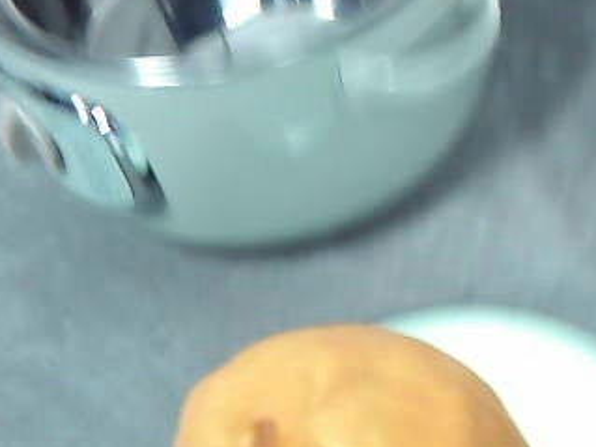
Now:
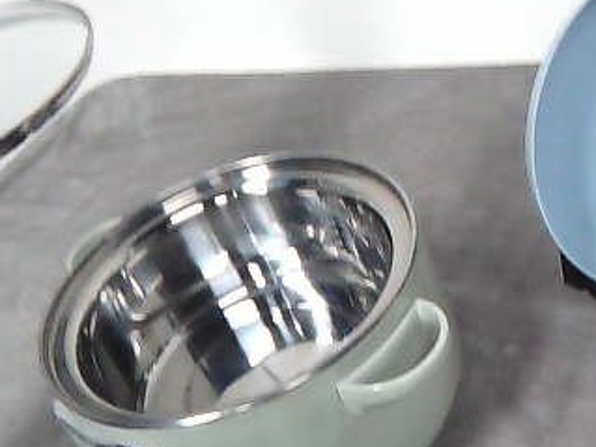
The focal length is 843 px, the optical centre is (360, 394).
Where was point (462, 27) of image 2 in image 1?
out of view
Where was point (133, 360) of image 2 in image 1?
out of view
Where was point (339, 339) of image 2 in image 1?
[344, 12]
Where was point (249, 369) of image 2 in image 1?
[223, 25]
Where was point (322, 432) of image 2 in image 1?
[310, 121]
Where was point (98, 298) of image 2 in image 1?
out of view
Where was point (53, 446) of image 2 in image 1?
out of view
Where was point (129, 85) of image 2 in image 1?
out of view
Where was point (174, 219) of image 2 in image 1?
out of view
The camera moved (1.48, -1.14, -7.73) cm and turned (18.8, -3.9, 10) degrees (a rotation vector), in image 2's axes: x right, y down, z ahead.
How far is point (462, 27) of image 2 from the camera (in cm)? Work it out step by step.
Same point in image 1: out of view, so can't triangulate
Depth by eye ≈ 84.4 cm
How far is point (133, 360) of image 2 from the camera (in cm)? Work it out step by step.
Same point in image 1: out of view, so can't triangulate
Depth by eye ≈ 53.9 cm
